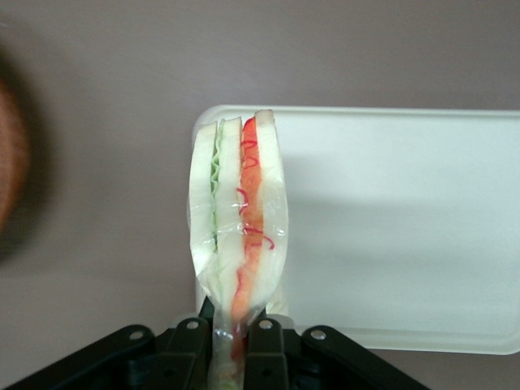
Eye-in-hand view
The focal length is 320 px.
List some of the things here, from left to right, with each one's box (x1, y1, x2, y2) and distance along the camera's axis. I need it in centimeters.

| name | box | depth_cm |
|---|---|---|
| brown wooden bowl | [0, 80, 30, 232] | 29.4 |
| white plastic tray | [269, 106, 520, 354] | 34.1 |

